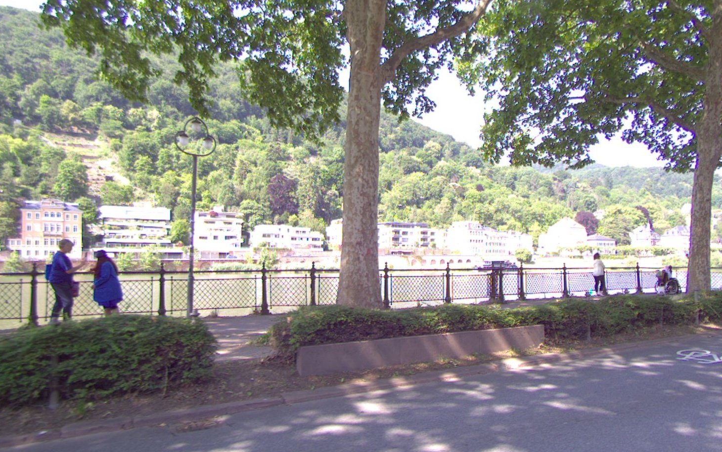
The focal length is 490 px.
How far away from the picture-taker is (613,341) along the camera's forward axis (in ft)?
28.3

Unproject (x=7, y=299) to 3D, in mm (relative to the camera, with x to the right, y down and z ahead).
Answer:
(-7113, 1423, 9562)

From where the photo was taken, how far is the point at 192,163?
29.3 feet

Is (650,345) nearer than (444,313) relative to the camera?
No

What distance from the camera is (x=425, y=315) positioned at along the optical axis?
715 centimetres

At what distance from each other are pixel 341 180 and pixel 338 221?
77 centimetres

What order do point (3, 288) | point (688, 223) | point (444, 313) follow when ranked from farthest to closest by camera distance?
point (688, 223)
point (3, 288)
point (444, 313)

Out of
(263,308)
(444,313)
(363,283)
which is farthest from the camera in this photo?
(263,308)

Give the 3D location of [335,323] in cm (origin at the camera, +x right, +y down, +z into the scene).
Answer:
(-35, 125, 643)

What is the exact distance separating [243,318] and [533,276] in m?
11.9

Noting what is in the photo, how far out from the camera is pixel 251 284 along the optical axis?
12.3m

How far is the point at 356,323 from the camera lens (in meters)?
6.51

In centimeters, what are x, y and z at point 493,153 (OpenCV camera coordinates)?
(600, -314, 2243)

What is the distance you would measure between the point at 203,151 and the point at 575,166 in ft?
65.2

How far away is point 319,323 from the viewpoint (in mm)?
6357

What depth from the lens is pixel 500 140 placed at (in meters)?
22.2

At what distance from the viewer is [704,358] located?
732 cm

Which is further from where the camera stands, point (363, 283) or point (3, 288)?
point (3, 288)

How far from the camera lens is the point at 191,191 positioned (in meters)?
8.97

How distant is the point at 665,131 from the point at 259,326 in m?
23.8

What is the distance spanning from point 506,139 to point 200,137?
1648 cm

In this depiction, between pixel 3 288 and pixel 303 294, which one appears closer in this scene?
pixel 3 288

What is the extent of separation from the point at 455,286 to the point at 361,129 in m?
7.47
